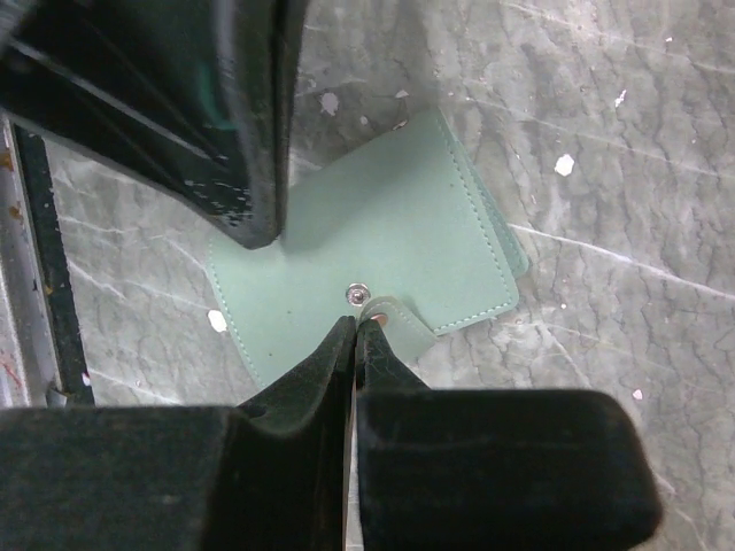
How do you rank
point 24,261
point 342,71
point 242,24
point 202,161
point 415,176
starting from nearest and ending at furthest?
point 242,24, point 202,161, point 415,176, point 342,71, point 24,261

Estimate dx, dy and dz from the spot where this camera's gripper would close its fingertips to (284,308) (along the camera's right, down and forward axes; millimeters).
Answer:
(-31, -4, 17)

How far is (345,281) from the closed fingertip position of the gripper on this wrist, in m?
0.020

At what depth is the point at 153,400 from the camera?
216mm

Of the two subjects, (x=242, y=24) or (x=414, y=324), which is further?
(x=414, y=324)

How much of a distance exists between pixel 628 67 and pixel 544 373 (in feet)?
0.398

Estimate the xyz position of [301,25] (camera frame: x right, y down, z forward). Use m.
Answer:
(-0.018, -0.059, 0.107)

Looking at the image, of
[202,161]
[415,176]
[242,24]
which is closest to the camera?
[242,24]

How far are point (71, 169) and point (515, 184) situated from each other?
0.194 m

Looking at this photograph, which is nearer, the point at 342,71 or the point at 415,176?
the point at 415,176

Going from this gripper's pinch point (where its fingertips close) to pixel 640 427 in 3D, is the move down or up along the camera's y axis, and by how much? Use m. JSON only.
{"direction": "down", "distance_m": 0.048}

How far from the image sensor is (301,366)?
103 mm

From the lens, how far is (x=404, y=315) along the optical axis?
15.6 cm

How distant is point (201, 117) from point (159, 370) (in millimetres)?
150

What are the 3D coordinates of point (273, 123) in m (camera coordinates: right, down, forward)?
(-0.025, -0.037, 0.111)

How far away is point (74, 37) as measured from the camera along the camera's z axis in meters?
0.088

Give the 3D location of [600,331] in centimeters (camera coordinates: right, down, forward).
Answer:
(9.0, 2.4, 18.1)

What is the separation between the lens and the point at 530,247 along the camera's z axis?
17.9cm

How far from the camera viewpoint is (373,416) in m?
0.034

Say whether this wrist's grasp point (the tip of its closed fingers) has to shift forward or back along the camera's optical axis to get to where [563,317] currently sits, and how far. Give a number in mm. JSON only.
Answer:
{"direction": "forward", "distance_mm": 32}

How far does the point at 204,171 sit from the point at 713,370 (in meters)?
0.199

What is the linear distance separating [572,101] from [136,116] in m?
0.147

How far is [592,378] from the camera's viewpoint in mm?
184

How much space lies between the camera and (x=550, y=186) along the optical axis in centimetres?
17.4

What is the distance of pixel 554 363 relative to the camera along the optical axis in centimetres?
18.6

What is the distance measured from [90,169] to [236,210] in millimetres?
118
